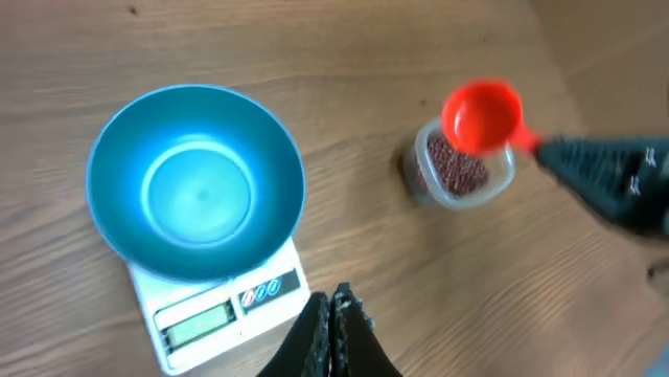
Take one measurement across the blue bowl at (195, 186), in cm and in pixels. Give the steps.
True size ≈ 16.5 cm
Edges: (87, 182), (304, 182)
Apparent size = 304 - 87 = 217 px
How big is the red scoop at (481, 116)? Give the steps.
True size ≈ 6.4 cm
Edges: (442, 118), (521, 116)
Apparent size = √((521 - 442)² + (118 - 116)²) = 79 px
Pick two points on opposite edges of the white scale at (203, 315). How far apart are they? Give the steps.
True size ≈ 15.6 cm
Edges: (145, 322), (303, 272)
Apparent size = √((303 - 145)² + (322 - 272)²) = 166 px
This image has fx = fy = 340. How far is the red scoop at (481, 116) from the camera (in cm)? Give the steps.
Depth = focal length · true size / apparent size = 340 · 6.4 / 79 = 27.5 cm
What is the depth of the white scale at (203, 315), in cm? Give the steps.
Depth = focal length · true size / apparent size = 340 · 15.6 / 166 = 32.0 cm
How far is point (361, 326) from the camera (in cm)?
7.2
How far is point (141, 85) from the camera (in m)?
0.37
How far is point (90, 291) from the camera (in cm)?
30.6
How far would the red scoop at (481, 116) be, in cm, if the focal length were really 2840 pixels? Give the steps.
Depth = focal length · true size / apparent size = 2840 · 6.4 / 79 = 230.1 cm
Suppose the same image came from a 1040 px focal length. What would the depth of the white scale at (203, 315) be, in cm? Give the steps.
Depth = focal length · true size / apparent size = 1040 · 15.6 / 166 = 97.7 cm
